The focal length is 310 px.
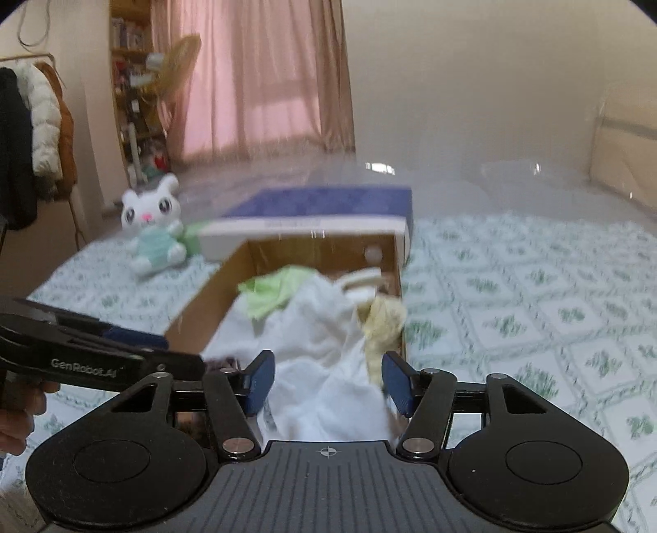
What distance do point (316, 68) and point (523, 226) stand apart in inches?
67.30

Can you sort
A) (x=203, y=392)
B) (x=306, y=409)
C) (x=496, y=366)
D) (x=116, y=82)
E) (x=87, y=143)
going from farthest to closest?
1. (x=116, y=82)
2. (x=87, y=143)
3. (x=496, y=366)
4. (x=306, y=409)
5. (x=203, y=392)

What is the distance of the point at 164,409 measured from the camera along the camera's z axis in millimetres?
72

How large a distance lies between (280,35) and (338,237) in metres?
1.942

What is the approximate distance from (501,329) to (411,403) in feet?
0.842

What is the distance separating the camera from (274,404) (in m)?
0.198

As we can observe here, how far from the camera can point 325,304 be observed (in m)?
0.249

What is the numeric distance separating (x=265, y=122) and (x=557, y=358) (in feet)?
6.779

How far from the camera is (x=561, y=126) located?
996 millimetres

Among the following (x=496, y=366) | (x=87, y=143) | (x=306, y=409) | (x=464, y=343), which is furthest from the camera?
(x=87, y=143)

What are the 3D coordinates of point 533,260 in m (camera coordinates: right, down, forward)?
(0.325, -0.037, 0.408)

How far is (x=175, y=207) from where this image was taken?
51.9cm

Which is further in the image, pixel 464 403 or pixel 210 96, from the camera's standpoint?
pixel 210 96

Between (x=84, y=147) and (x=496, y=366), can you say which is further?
(x=84, y=147)

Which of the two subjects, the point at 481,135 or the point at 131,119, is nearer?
the point at 481,135

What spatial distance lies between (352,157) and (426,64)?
61.7 centimetres

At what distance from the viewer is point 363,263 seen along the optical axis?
1.403 ft

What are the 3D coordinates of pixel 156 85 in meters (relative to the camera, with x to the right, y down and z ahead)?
(-0.978, -1.131, 1.279)

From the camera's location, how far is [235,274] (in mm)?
398

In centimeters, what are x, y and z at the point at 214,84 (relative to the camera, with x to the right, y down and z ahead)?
(-78.6, -138.6, 170.4)

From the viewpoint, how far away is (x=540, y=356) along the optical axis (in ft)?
0.827

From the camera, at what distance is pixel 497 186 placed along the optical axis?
0.808m

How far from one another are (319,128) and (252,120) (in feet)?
1.510
